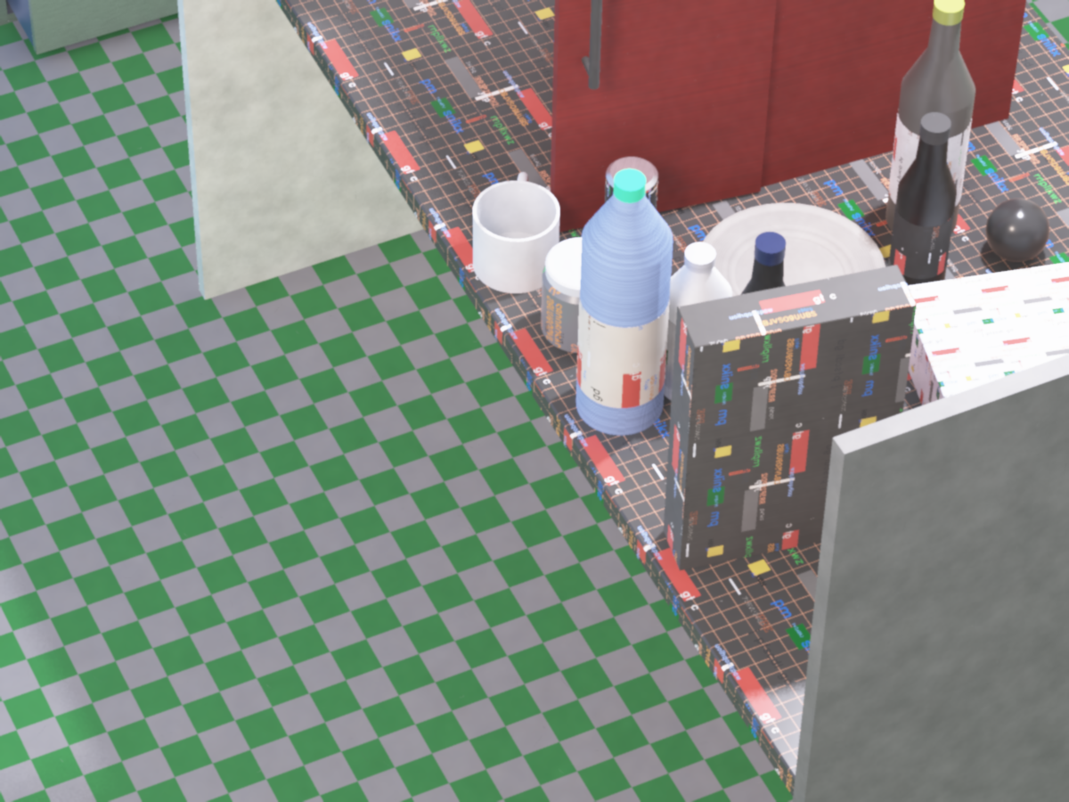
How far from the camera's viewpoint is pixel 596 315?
3541 millimetres

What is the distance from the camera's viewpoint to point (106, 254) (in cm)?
491.3

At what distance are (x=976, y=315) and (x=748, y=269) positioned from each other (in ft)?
0.87

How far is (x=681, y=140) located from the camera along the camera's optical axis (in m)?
3.80

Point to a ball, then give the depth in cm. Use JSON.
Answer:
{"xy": [1017, 230], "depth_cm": 378.0}

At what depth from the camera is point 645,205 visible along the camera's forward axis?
136.63 inches

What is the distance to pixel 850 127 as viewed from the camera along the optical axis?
3887 mm

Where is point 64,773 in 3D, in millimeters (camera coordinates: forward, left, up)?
(4323, 557, -441)

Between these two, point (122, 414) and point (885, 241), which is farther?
point (122, 414)

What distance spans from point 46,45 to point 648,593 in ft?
4.19

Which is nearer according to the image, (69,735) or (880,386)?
(880,386)

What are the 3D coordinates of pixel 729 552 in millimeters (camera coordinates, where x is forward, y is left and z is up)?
(3534, -188, -147)

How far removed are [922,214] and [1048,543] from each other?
0.57 m

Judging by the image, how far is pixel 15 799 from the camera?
429.5cm

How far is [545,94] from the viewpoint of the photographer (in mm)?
3993

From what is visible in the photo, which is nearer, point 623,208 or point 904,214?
point 623,208

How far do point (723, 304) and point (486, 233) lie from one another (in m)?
0.46

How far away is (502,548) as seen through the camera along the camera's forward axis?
14.994 ft
